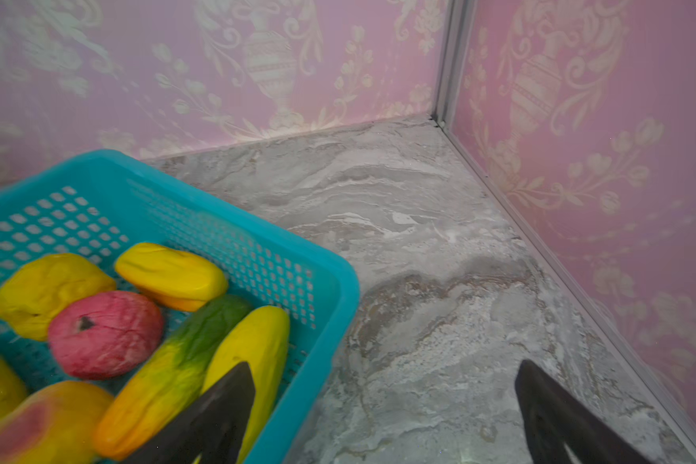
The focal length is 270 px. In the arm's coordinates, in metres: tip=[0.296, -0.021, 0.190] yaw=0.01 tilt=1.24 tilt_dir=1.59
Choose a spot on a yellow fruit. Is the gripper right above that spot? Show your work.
Yellow fruit: at (175, 276)
Spot straight below the gripper: (386, 451)
Offset right in the picture ≈ -0.213 m
Offset up in the picture ≈ 0.124 m
Picture right, in the arm's axes = (cos(yaw), sin(yaw)) = (cos(0.01), sin(0.01)) = (1.000, 0.010)
Picture up, in the arm's axes = (-sin(yaw), cos(yaw)) = (-0.010, 1.000)
Move = offset right · picture right + offset up · picture up = -0.213 · (1.000, 0.010) + 0.124 · (-0.010, 1.000) = (-0.214, 0.122) m
New position = tip + move = (0.296, -0.021) + (-0.214, 0.122) = (0.082, 0.101) m
Length of the move = √((-0.214)² + 0.122²) = 0.246 m
Lined up (within 0.02 m)? 0.246 ≥ 0.02, so no
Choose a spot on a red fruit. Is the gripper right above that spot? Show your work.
Red fruit: at (104, 334)
Spot straight below the gripper: (386, 451)
Offset right in the picture ≈ -0.236 m
Offset up in the picture ≈ 0.064 m
Picture right, in the arm's axes = (cos(yaw), sin(yaw)) = (cos(0.01), sin(0.01)) = (1.000, 0.010)
Picture up, in the arm's axes = (-sin(yaw), cos(yaw)) = (-0.010, 1.000)
Move = offset right · picture right + offset up · picture up = -0.236 · (1.000, 0.010) + 0.064 · (-0.010, 1.000) = (-0.237, 0.062) m
New position = tip + move = (0.296, -0.021) + (-0.237, 0.062) = (0.059, 0.041) m
Length of the move = √((-0.237)² + 0.062²) = 0.245 m
Lined up (within 0.02 m)? 0.245 ≥ 0.02, so no
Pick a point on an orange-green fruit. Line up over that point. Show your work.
Orange-green fruit: at (80, 405)
Spot straight below the gripper: (386, 451)
Offset right in the picture ≈ -0.226 m
Offset up in the picture ≈ 0.018 m
Picture right, in the arm's axes = (cos(yaw), sin(yaw)) = (cos(0.01), sin(0.01)) = (1.000, 0.010)
Picture up, in the arm's axes = (-sin(yaw), cos(yaw)) = (-0.010, 1.000)
Move = offset right · picture right + offset up · picture up = -0.226 · (1.000, 0.010) + 0.018 · (-0.010, 1.000) = (-0.226, 0.016) m
New position = tip + move = (0.296, -0.021) + (-0.226, 0.016) = (0.070, -0.005) m
Length of the move = √((-0.226)² + 0.016²) = 0.227 m
Lined up before moving (within 0.02 m)? 0.227 ≥ 0.02, so no
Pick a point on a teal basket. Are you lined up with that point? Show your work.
Teal basket: at (99, 204)
Spot straight below the gripper: (386, 451)
Offset right in the picture ≈ -0.336 m
Offset up in the picture ≈ 0.204 m
Picture right, in the arm's axes = (cos(yaw), sin(yaw)) = (cos(0.01), sin(0.01)) = (1.000, 0.010)
Picture up, in the arm's axes = (-sin(yaw), cos(yaw)) = (-0.010, 1.000)
Move = offset right · picture right + offset up · picture up = -0.336 · (1.000, 0.010) + 0.204 · (-0.010, 1.000) = (-0.338, 0.201) m
New position = tip + move = (0.296, -0.021) + (-0.338, 0.201) = (-0.042, 0.180) m
Length of the move = √((-0.338)² + 0.201²) = 0.393 m
Lined up (within 0.02 m)? 0.393 ≥ 0.02, so no
